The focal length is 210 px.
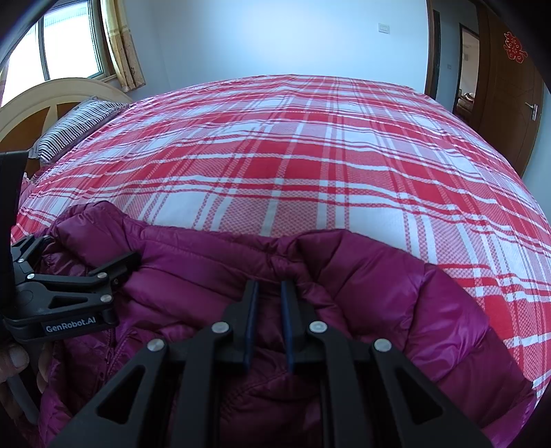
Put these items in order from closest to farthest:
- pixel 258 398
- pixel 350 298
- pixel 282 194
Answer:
1. pixel 258 398
2. pixel 350 298
3. pixel 282 194

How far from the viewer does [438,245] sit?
125 millimetres

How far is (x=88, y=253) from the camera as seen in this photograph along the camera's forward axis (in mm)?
119

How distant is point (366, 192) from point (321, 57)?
5.896ft

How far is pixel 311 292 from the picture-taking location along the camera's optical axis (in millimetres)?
116

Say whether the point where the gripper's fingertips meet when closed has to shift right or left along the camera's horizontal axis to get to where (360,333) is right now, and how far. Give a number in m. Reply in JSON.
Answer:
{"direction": "right", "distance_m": 0.050}

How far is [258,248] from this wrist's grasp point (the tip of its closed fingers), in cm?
2.8

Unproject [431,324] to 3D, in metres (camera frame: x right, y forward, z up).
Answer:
(0.091, 0.084, -0.050)

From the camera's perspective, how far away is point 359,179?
0.182m

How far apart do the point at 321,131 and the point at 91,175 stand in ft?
1.299

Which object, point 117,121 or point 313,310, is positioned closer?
point 313,310

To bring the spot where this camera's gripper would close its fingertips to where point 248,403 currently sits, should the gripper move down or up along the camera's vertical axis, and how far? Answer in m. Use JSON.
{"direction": "down", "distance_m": 0.042}

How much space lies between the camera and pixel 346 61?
122.6 cm

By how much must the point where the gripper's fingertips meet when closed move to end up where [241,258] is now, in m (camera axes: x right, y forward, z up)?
(-0.017, 0.003, 0.021)

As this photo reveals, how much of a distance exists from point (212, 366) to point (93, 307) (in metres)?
0.086

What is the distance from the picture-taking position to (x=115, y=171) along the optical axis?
265 mm

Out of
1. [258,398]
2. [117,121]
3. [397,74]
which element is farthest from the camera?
[397,74]

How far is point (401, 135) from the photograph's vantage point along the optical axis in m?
0.264

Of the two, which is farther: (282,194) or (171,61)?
(171,61)

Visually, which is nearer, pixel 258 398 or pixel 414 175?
pixel 258 398

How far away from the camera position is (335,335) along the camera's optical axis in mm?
76

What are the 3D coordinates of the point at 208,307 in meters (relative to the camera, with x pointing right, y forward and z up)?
(-0.034, 0.116, -0.043)

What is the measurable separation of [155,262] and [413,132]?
16.20 inches

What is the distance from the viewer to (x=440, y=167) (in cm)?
19.9

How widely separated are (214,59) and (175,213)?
76.61 inches

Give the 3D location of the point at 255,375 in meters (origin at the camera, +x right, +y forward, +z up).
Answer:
(-0.005, 0.085, -0.067)
